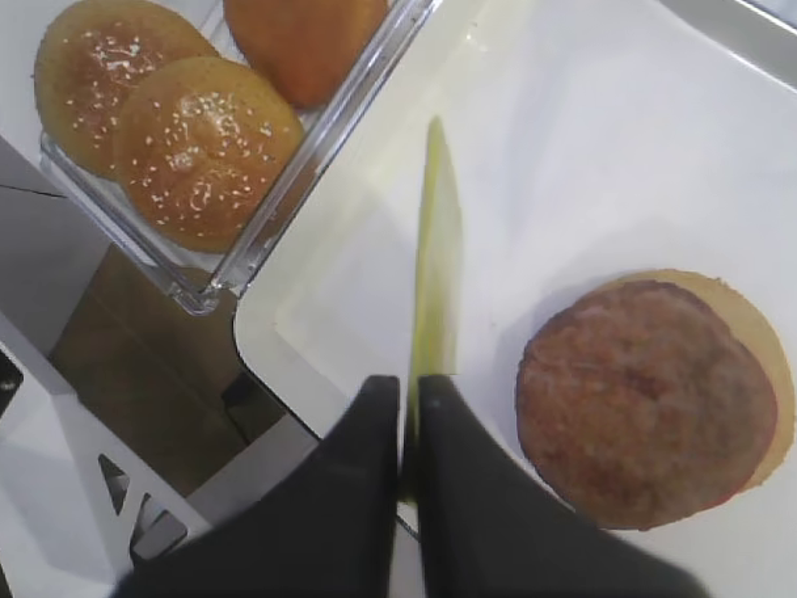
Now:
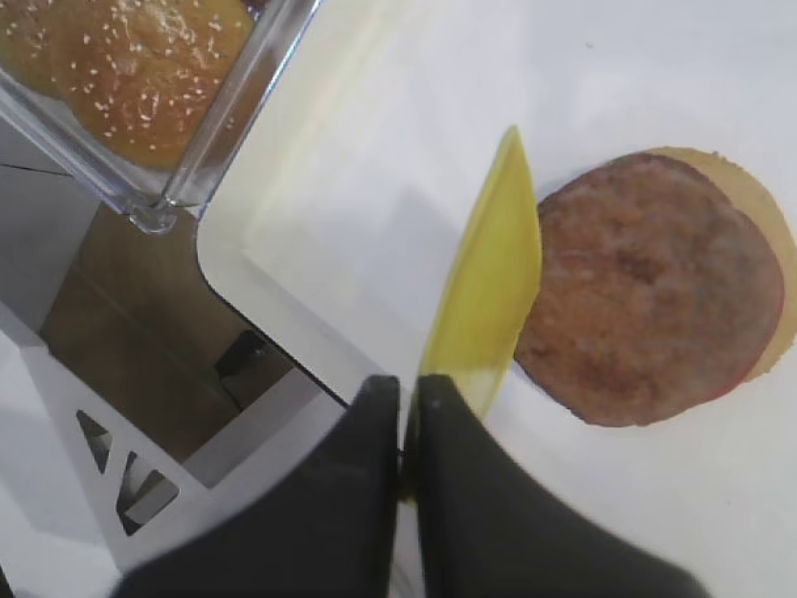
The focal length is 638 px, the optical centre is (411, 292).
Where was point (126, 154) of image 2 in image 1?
[175, 238]
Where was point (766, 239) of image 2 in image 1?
[761, 367]
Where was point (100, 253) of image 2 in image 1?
[115, 278]
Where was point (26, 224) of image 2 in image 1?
[47, 248]
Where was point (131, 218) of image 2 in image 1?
[176, 298]
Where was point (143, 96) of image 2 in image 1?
[196, 191]
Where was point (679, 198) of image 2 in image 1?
[683, 326]
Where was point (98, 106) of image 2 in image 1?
[154, 198]
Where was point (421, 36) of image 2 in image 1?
[451, 146]
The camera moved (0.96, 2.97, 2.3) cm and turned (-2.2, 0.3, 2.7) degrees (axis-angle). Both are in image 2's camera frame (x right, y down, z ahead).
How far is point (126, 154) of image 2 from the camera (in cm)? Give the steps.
In image 1: (175, 238)
Lens distortion: small
With the camera's turn undone = (175, 238) rotated by (2.2, -0.3, -2.7) degrees = (167, 224)
Disparity in y = 224 - 154 = 70 px
Pixels from centre = 224 - 292 = -68 px
Depth = (focal length * move down - pixels from centre * move ahead) / disparity = (638 * 2.97 - (-68) * 2.3) / 70 = (1894.86 - (-156.4)) / 70 = 2051.26 / 70 = 29.3 cm
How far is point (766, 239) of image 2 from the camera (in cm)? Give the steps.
In image 1: (761, 367)
Lens distortion: small
With the camera's turn undone = (761, 367) rotated by (2.2, -0.3, -2.7) degrees = (758, 326)
Disparity in y = 326 - 239 = 87 px
Pixels from centre = 326 - 292 = 34 px
Depth = (focal length * move down - pixels from centre * move ahead) / disparity = (638 * 2.97 - 34 * 2.3) / 87 = (1894.86 - 78.2) / 87 = 1816.66 / 87 = 20.9 cm
